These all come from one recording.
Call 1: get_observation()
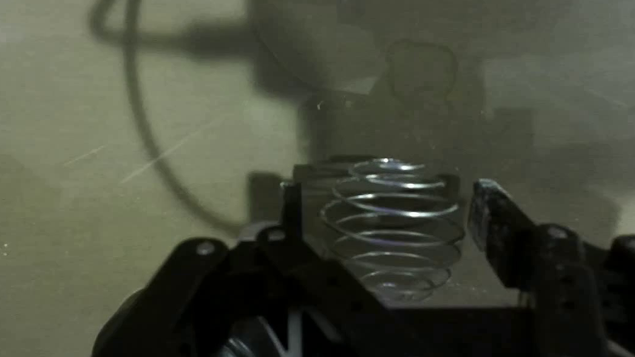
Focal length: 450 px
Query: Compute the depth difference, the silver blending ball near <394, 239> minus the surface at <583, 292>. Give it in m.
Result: Approximately 0.100 m.
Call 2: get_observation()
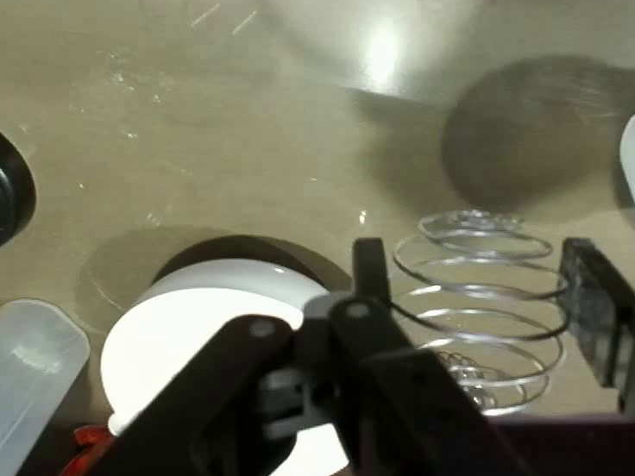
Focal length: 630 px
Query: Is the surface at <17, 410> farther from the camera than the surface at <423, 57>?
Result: yes
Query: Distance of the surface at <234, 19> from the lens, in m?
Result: It's 0.329 m away.
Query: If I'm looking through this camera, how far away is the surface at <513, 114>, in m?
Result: Maybe 0.329 m.
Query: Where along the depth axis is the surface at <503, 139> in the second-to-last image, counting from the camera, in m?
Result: 0.172 m or so.
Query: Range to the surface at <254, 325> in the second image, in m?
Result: Roughly 0.118 m from the viewpoint.
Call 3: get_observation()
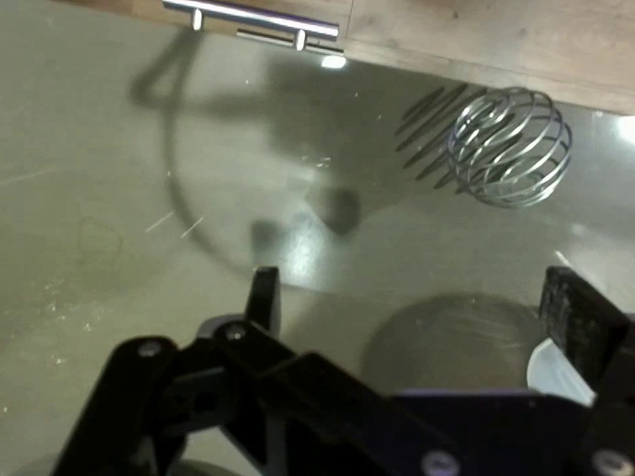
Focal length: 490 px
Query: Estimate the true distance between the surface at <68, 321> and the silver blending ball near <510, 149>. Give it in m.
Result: Around 0.265 m.
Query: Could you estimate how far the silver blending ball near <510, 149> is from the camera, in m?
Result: That's 0.244 m.
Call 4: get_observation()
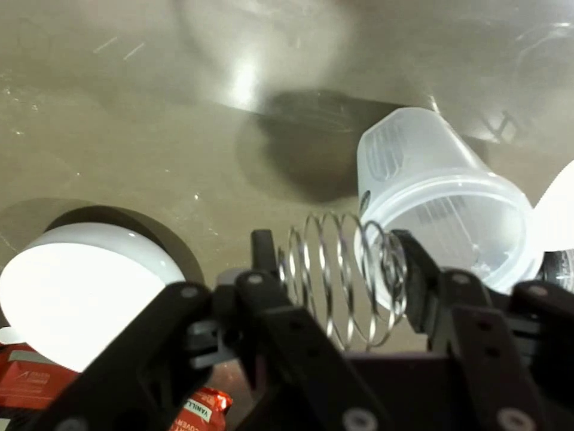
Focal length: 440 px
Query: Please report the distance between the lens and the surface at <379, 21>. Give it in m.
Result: The surface at <379, 21> sits about 0.294 m away.
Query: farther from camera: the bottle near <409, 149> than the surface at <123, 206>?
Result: no
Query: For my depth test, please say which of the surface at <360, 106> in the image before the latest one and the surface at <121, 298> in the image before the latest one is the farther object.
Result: The surface at <121, 298> in the image before the latest one, by depth.
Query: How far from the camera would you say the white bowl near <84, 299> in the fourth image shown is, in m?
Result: Maybe 0.356 m.
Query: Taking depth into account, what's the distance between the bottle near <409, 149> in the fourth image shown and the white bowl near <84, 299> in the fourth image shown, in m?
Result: Roughly 0.280 m in a straight line.
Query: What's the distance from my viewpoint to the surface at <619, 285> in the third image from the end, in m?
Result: I'd say 0.136 m.
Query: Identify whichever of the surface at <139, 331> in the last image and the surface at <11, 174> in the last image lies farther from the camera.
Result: Probably the surface at <11, 174> in the last image.
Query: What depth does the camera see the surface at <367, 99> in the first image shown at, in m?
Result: Depth: 0.174 m.
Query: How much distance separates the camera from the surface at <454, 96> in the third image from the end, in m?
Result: It's about 0.330 m away.
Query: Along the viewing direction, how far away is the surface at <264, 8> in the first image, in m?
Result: The camera is 0.167 m from the surface at <264, 8> in the first image.
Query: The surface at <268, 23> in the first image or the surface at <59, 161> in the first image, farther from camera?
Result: It would be the surface at <59, 161> in the first image.
